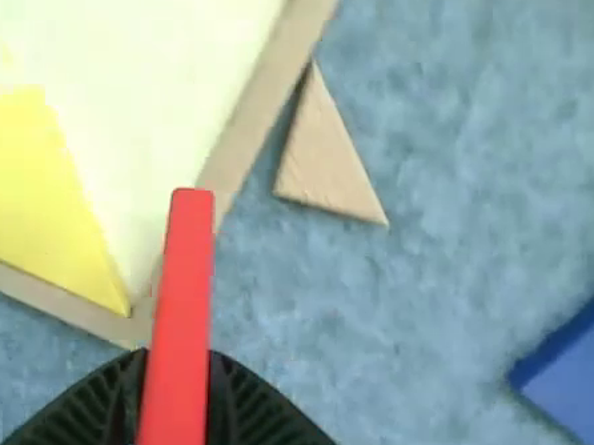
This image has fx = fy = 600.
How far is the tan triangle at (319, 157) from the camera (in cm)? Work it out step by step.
Physical span ≈ 2.2 cm
Endpoints: (275, 177), (352, 143)
Span in the image = √((352 - 275)² + (177 - 143)²) = 84 px
Distance = focal length × physical span / span in the image = 600 × 2.2 / 84 = 15.7 cm
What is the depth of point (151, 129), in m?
0.163
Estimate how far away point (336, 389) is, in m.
0.197
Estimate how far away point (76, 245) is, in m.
0.169
